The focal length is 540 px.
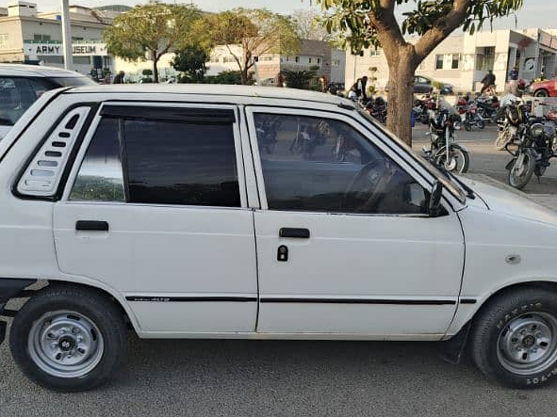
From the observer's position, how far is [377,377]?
3484 millimetres

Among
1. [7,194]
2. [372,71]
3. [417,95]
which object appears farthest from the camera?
[372,71]

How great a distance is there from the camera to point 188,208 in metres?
3.00

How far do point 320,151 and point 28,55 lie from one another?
144ft

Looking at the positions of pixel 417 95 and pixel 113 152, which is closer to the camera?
pixel 113 152

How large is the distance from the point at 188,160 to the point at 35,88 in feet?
13.2

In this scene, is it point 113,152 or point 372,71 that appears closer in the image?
point 113,152

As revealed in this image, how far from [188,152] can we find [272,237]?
69cm

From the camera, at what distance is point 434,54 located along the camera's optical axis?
1973 inches

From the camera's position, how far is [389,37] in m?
7.60

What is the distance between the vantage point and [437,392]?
10.9ft

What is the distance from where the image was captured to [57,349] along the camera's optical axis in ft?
10.4

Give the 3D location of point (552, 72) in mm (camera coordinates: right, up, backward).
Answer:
(34554, 17134, -68844)

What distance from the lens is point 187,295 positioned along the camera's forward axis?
3.05m

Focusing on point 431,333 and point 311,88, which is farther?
point 311,88

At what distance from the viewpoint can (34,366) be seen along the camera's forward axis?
312cm

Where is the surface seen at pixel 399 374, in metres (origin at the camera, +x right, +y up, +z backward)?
(0.78, -1.08, -3.54)

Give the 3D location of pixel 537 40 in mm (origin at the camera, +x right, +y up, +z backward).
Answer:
(26231, 17010, -55221)

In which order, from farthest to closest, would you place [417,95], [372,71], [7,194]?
[372,71], [417,95], [7,194]

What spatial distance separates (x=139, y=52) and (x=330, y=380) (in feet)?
135

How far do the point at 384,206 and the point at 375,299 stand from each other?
0.54m

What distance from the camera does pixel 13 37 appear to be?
2567 inches

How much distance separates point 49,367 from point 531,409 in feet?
9.28
